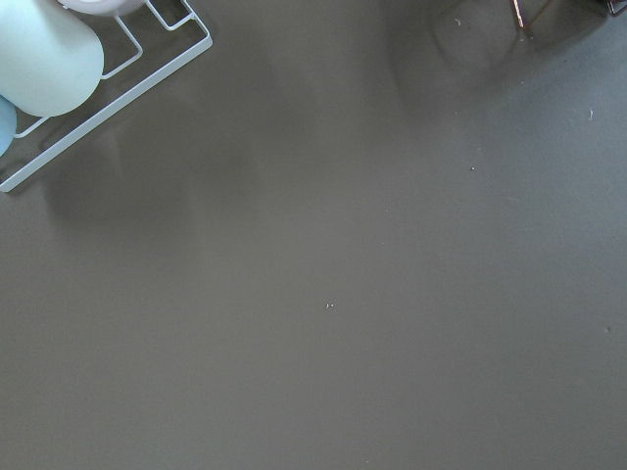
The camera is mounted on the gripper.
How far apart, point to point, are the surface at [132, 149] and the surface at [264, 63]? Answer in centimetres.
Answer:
Roughly 14.1 cm.
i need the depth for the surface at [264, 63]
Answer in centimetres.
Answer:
Roughly 41.5 cm.
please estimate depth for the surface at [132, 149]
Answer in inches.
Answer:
Roughly 15.9 in.
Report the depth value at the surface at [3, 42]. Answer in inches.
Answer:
Roughly 10.4 in.
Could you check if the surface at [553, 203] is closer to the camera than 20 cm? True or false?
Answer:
False.
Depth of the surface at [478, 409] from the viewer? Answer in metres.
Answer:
Roughly 0.382 m.
